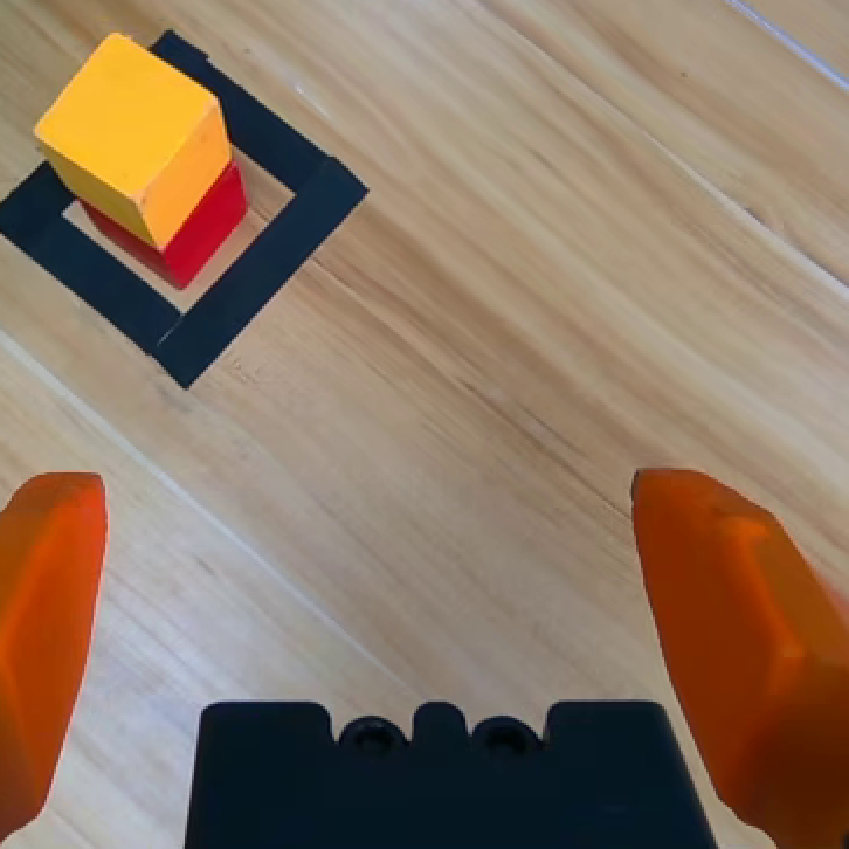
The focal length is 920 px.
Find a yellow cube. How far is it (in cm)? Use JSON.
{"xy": [134, 139], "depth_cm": 26.5}
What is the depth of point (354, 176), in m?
0.348
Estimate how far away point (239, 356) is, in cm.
33.7
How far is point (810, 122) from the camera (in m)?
0.351
